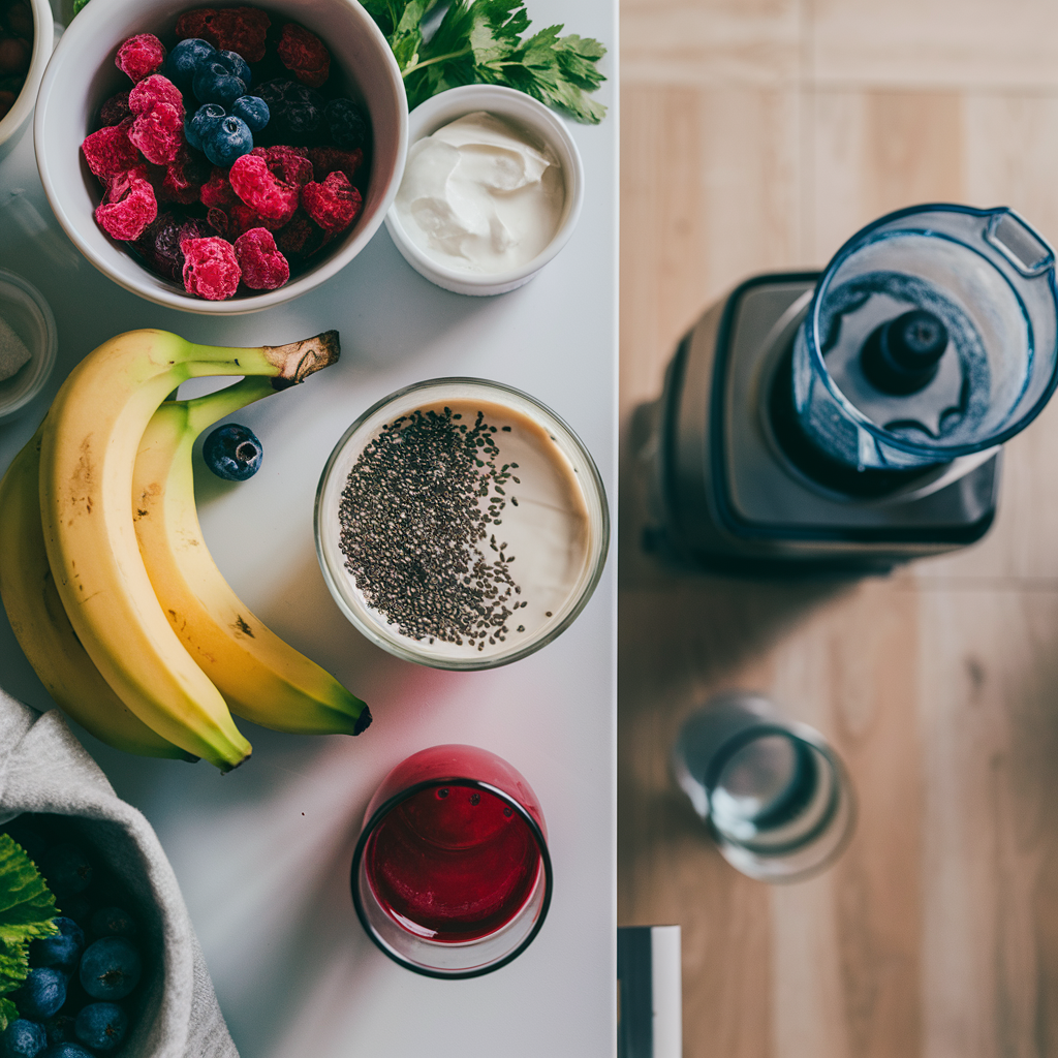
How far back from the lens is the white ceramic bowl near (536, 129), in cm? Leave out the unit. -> 47.3
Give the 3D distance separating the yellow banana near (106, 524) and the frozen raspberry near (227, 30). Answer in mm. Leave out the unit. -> 172
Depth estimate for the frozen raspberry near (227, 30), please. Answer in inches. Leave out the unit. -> 17.5
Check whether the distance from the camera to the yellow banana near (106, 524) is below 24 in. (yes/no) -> yes
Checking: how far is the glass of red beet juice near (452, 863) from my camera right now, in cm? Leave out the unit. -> 48.9
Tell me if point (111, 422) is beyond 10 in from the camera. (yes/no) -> yes
